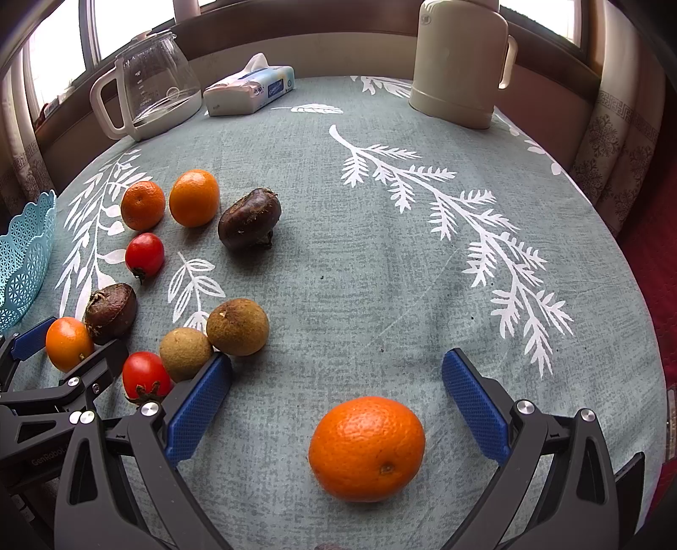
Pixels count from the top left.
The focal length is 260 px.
### Range to point 319,475?
66 millimetres or so.

### What distance is point 557,277 from the camera at?
Approximately 131 millimetres.

### camera to point 469,406 distance pls
Looks like 80 millimetres.

### Can you tell how far point 524,334 is from the camera?
It's 112 millimetres away.

### Please report the distance between the lens and point 203,306.
Depth: 130 millimetres.

### How much distance separates the camera from point 348,483?
Roughly 61 millimetres.

